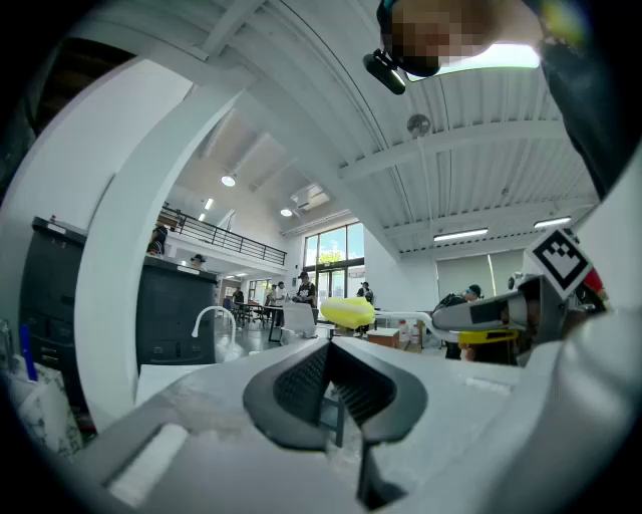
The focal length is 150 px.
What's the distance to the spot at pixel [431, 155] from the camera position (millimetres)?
Around 1373 mm.
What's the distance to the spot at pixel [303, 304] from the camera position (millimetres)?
Around 2075 mm.
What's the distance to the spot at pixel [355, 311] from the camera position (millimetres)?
Around 219 mm.
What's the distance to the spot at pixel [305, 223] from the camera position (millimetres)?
Around 6658 mm.
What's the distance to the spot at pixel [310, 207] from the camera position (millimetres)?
Around 6440 mm.
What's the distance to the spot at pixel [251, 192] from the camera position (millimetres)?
Around 5843 mm.
